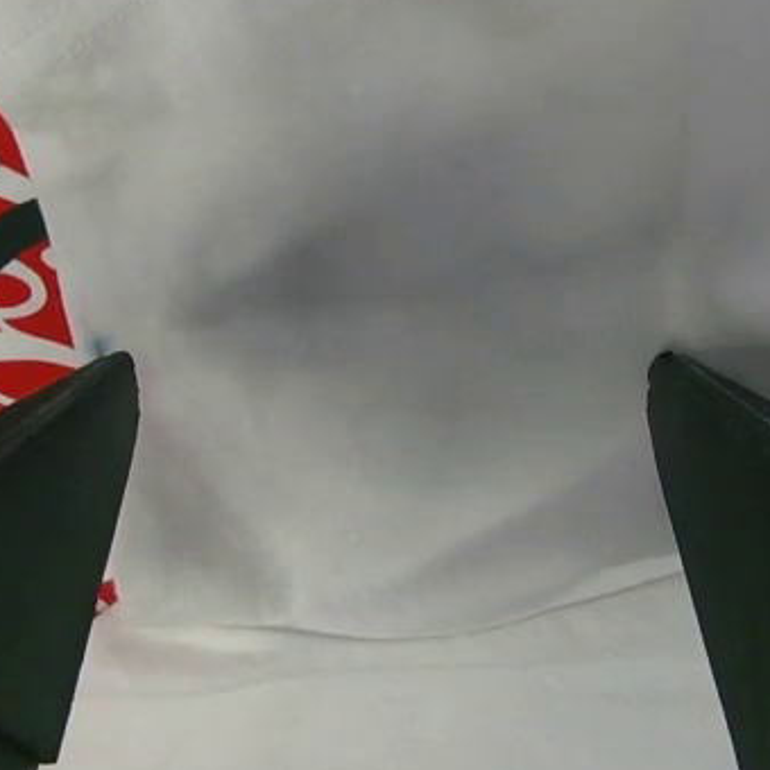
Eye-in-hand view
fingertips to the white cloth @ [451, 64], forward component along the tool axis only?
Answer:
About 2.8 centimeters, forward only.
